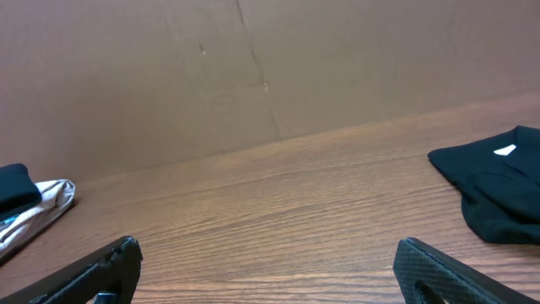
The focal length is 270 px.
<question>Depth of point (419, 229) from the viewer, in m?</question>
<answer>0.313 m</answer>
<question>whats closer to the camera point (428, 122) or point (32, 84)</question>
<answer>point (428, 122)</answer>
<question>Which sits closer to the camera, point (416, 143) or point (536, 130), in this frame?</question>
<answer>point (536, 130)</answer>
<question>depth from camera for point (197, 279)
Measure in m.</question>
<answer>0.342 m</answer>
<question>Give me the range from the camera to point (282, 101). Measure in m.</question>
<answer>0.604 m</answer>
